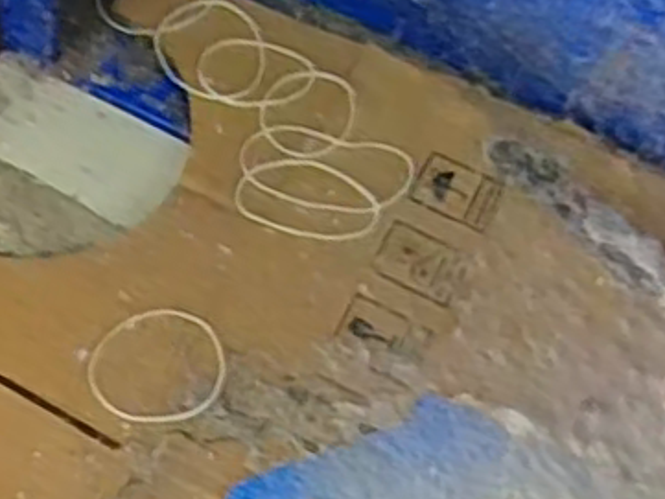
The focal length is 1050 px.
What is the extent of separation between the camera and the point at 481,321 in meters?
0.48

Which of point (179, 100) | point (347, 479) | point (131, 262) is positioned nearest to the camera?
point (347, 479)

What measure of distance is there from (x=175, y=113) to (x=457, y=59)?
0.473 feet

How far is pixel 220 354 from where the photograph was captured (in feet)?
1.46

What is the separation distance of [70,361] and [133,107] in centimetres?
14.4

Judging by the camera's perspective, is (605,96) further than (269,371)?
Yes

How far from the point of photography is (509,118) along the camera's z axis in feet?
1.75

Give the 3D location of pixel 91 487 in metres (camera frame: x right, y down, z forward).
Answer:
(-0.097, 0.097, 0.410)

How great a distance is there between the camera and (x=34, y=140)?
19.54 inches

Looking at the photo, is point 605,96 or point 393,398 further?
point 605,96

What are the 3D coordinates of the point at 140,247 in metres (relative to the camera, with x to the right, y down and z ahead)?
(-0.088, -0.001, 0.475)

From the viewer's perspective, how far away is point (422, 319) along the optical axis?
1.565ft

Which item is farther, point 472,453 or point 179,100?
point 179,100

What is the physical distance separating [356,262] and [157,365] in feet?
0.34

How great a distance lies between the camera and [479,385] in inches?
18.31

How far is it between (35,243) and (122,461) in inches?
4.61

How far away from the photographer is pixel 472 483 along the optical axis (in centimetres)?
43.7

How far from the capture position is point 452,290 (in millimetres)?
486

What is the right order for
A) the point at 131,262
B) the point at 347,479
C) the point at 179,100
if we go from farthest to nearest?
the point at 179,100, the point at 131,262, the point at 347,479

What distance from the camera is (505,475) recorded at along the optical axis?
0.44m

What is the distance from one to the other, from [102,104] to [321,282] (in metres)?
0.14

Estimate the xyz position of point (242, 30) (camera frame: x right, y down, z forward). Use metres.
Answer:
(-0.047, -0.111, 0.539)

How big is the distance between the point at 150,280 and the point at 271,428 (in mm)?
89
